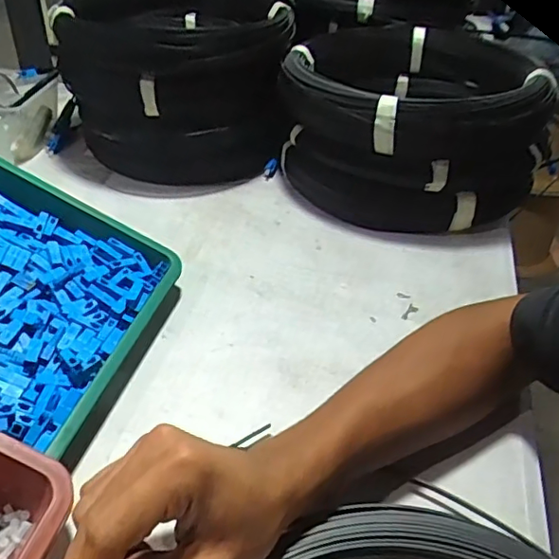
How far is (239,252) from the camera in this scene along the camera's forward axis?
0.57 meters

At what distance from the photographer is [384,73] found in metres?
0.75

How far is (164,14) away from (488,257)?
0.54 metres

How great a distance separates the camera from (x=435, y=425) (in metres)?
0.37

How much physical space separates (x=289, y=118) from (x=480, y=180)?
8.40 inches

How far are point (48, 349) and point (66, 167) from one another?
1.149ft

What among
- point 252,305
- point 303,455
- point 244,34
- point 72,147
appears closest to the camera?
point 303,455

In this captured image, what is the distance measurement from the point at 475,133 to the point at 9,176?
42.2cm

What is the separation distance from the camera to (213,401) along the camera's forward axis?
0.43 meters

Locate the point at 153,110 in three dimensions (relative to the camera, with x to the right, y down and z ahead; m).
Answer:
(-0.132, -0.178, 0.600)

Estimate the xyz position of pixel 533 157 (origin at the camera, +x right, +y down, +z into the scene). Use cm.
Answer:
(27.1, -12.9, 60.2)

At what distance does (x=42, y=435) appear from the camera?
1.211 ft

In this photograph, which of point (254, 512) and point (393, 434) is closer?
point (254, 512)

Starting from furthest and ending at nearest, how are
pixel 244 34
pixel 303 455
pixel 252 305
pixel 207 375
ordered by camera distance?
pixel 244 34 > pixel 252 305 > pixel 207 375 > pixel 303 455

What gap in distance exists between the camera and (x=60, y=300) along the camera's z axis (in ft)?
1.50

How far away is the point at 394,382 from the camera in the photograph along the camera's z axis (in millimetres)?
356

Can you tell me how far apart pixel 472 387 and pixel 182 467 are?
0.21m

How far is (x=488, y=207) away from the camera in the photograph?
0.60 meters

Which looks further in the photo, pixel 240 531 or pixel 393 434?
pixel 393 434

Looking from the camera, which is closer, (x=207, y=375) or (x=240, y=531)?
(x=240, y=531)

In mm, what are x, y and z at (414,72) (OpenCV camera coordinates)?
(182, -278, 764)

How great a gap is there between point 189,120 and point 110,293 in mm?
232

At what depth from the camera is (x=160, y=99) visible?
59.5cm
